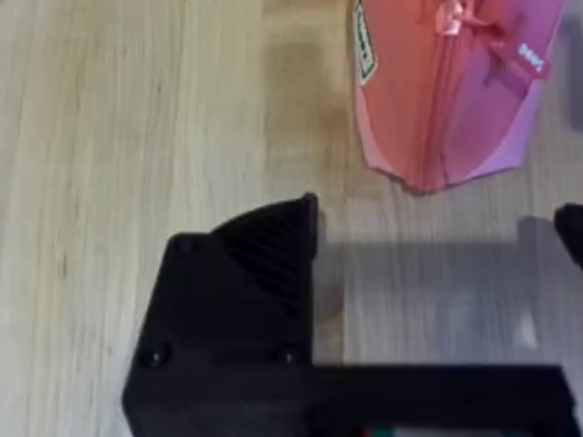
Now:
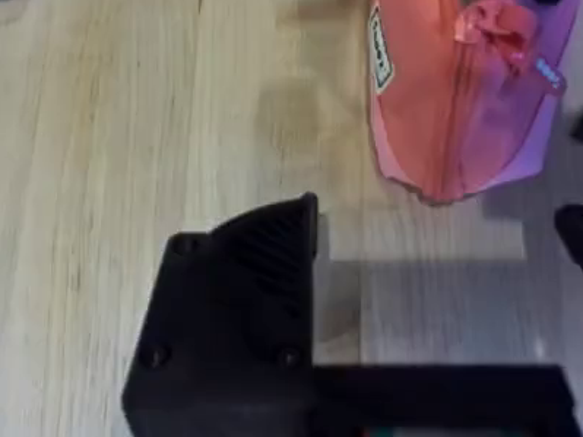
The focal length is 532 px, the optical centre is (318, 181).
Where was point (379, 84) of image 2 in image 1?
[363, 74]
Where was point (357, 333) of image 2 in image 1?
[340, 322]
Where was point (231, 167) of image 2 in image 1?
[217, 155]
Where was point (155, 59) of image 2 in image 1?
[142, 45]
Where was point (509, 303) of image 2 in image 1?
[488, 292]
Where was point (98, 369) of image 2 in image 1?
[84, 354]
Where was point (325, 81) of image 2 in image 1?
[311, 70]
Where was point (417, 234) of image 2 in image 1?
[400, 223]
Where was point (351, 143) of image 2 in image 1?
[337, 134]
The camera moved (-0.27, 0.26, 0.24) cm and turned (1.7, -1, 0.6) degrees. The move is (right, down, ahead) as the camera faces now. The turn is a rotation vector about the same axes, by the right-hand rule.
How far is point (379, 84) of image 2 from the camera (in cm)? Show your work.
In image 1: (363, 74)
Lens distortion: small
Corrected for the turn = (363, 74) rotated by (-1.7, 1, -0.6) degrees = (371, 90)
Parallax in x = 371 − 379 = -8 px, too small to triangulate
Depth by eye ≈ 24.8 cm
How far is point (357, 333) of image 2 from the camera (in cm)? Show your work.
In image 1: (340, 322)
Lens distortion: small
Corrected for the turn = (340, 322) rotated by (-1.7, 1, -0.6) degrees = (351, 339)
Parallax in x = 351 − 357 = -6 px, too small to triangulate
Depth by eye ≈ 25.0 cm
